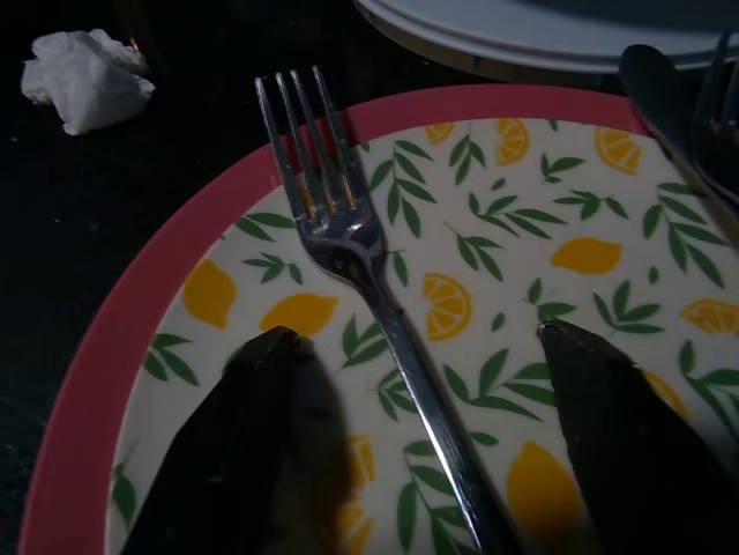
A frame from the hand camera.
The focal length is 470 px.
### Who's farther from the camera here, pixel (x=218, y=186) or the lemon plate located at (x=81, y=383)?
pixel (x=218, y=186)

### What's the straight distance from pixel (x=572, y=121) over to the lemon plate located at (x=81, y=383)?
153 millimetres

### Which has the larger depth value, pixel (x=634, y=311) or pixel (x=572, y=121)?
pixel (x=572, y=121)

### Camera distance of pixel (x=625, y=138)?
145 millimetres

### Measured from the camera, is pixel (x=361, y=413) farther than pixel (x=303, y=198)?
nope

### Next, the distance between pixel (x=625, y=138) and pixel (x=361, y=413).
116 millimetres

